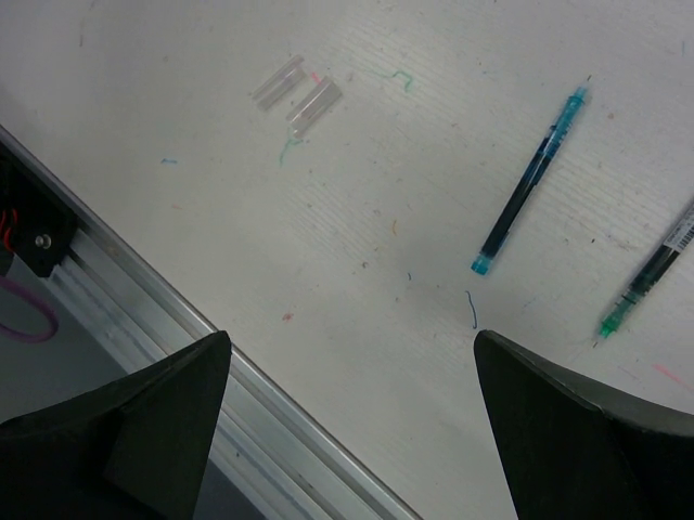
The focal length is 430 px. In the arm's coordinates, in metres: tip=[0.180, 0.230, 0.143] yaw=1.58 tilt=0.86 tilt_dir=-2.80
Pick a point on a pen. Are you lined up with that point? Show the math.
Pen: pixel (555, 135)
Spot straight below the gripper: (427, 280)
Gap right in the picture ≈ 0.072 m
Gap up in the picture ≈ 0.083 m
Picture right, in the arm's axes = (cos(yaw), sin(yaw)) = (cos(1.58), sin(1.58)) = (-0.009, 1.000)
Picture up, in the arm's axes = (-sin(yaw), cos(yaw)) = (-1.000, -0.009)
Move = gap right * picture right + gap up * picture up = 0.072 * (-0.009, 1.000) + 0.083 * (-1.000, -0.009) = (-0.084, 0.071) m
Goal = tip + move = (0.180, 0.230) + (-0.084, 0.071) = (0.096, 0.301) m
Length of the move = sqrt((-0.084)^2 + 0.071^2) = 0.110 m
Lined up (within 0.02 m)? 0.110 >= 0.02, so no
